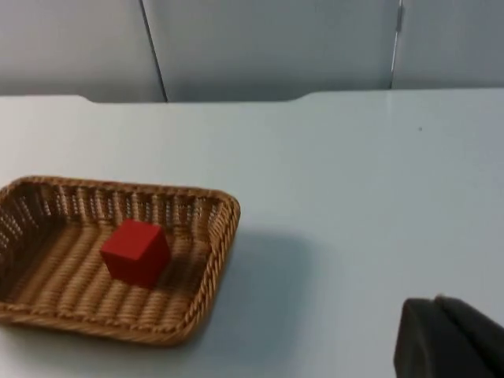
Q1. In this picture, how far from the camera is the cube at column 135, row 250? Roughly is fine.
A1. 0.50 metres

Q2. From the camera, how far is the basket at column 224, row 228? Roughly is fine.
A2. 0.50 metres

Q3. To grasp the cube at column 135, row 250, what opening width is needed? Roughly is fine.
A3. 0.07 metres

